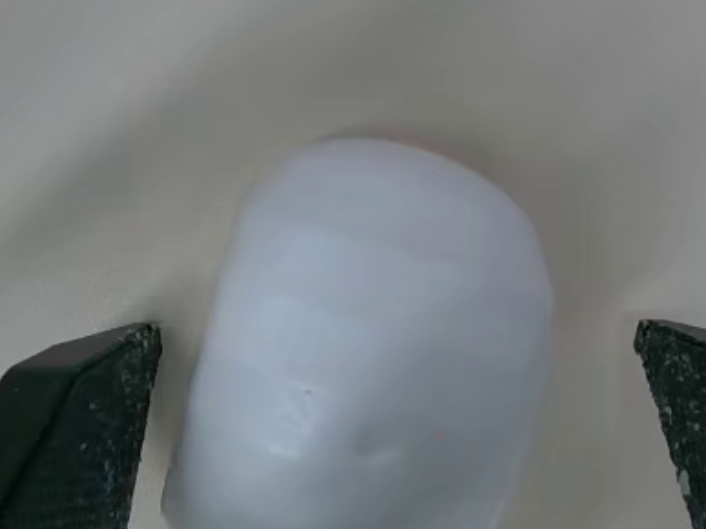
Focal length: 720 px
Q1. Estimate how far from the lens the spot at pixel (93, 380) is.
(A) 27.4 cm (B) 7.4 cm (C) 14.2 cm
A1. B

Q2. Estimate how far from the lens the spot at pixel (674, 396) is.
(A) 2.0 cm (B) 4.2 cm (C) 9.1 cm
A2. C

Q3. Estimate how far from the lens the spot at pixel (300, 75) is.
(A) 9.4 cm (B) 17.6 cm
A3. A

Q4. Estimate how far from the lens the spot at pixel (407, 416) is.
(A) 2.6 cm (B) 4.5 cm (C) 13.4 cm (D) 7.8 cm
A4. D

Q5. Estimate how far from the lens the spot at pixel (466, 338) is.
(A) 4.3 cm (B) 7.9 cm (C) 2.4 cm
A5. B

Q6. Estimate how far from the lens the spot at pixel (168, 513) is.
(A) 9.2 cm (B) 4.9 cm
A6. A

